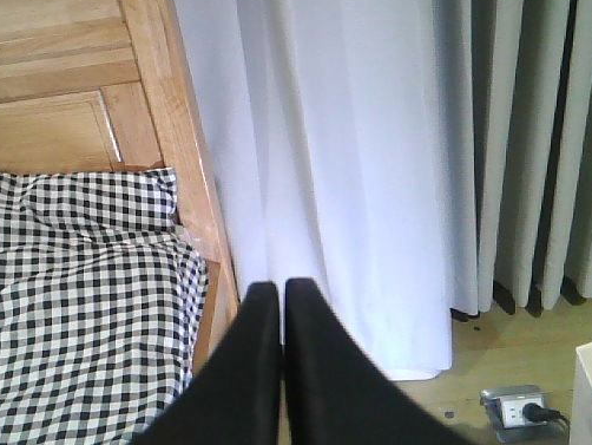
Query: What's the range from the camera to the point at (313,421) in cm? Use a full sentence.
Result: From where the picture was taken, the point at (313,421) is about 7.4 centimetres away.
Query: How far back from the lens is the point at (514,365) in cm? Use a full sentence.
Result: From where the picture was taken, the point at (514,365) is about 129.0 centimetres away.
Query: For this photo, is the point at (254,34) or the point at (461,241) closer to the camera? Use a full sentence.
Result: Of the two, the point at (254,34) and the point at (461,241), the one nearest the camera is the point at (254,34).
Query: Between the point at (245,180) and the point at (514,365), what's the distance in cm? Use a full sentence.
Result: The 3D distance between the point at (245,180) and the point at (514,365) comes to 70.6 centimetres.
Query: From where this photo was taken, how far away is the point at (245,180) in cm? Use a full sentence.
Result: In camera coordinates, the point at (245,180) has a depth of 104.6 centimetres.
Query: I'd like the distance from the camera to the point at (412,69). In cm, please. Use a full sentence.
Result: From the viewpoint of this photo, the point at (412,69) is 94.6 centimetres away.
